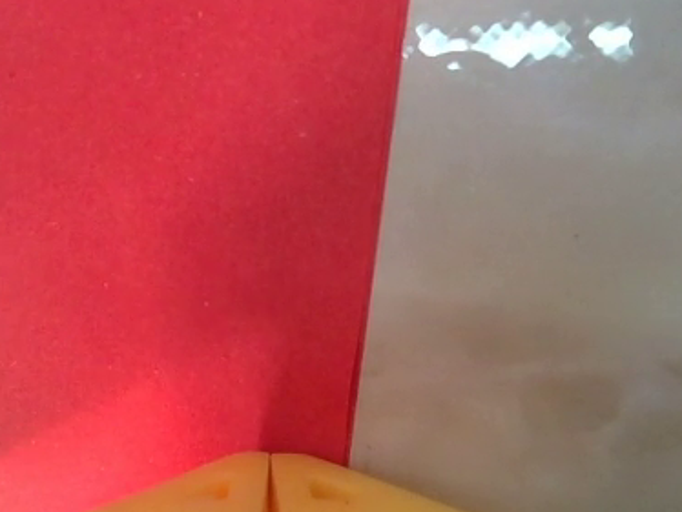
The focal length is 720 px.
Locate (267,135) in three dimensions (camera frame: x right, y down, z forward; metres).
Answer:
(-0.008, -0.013, 0.075)

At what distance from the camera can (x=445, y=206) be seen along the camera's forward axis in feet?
0.23

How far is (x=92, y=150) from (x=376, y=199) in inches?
1.38

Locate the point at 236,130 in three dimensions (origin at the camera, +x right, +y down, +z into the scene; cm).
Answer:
(-1.1, -1.4, 7.6)

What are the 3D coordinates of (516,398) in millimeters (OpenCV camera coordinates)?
(18, 14, 75)

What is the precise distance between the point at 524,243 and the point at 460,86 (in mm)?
16

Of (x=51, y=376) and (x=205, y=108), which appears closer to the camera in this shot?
(x=205, y=108)

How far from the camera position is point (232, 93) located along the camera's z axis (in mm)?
74

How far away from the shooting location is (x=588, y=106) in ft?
0.20

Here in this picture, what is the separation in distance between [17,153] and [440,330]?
0.184 feet

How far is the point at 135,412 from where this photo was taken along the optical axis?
0.313 ft

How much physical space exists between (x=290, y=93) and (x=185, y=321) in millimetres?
32

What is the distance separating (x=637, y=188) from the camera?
63 mm

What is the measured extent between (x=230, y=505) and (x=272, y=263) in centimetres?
2.6

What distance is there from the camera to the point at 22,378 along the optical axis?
10.1cm

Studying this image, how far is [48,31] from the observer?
0.259 feet

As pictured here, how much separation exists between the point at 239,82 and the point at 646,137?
3.9 cm

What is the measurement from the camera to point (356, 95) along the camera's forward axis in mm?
71

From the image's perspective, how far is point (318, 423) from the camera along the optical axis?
87 millimetres

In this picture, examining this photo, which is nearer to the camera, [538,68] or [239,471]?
[538,68]
